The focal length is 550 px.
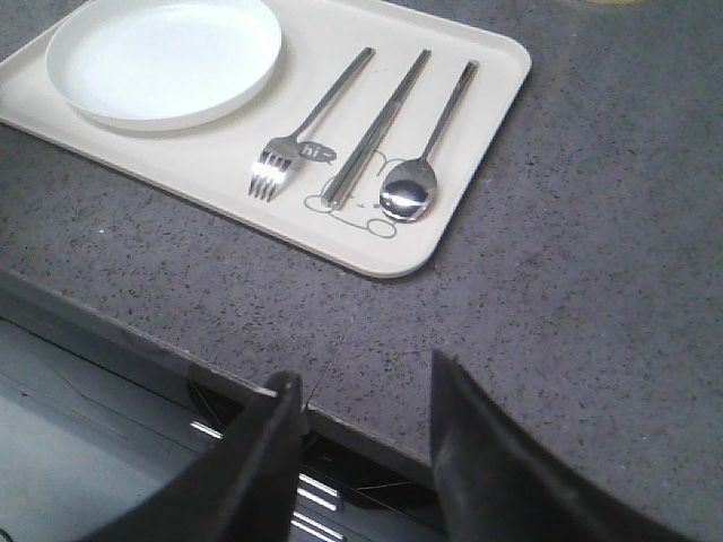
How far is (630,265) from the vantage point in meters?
0.35

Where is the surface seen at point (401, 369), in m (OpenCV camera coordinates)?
(0.024, 0.063, 0.311)

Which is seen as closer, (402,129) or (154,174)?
(154,174)

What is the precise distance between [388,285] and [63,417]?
106.3 centimetres

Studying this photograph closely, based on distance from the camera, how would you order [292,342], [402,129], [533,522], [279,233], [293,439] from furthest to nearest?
[402,129]
[279,233]
[292,342]
[293,439]
[533,522]

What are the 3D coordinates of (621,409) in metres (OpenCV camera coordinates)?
(0.141, 0.081, 0.299)

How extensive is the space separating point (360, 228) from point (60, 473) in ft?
3.34

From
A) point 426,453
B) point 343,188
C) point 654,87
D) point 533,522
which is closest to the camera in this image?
point 533,522

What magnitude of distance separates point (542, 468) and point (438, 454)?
1.31 inches

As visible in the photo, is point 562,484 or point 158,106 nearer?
point 562,484

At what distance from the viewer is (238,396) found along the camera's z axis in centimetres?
32.3

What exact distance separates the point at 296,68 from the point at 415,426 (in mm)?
308

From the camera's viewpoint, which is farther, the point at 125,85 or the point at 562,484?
the point at 125,85

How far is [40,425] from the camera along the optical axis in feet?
3.74

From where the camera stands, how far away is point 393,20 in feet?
1.64

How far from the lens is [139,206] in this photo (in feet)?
1.24

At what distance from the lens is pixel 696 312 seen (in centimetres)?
33.4

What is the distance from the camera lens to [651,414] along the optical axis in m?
0.30

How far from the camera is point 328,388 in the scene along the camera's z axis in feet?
1.00

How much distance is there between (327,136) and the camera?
0.42 m

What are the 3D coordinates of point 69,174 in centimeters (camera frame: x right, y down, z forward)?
(-20.2, -5.8, 39.3)

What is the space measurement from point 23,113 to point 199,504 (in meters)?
0.45

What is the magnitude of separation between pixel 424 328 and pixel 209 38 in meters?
0.32
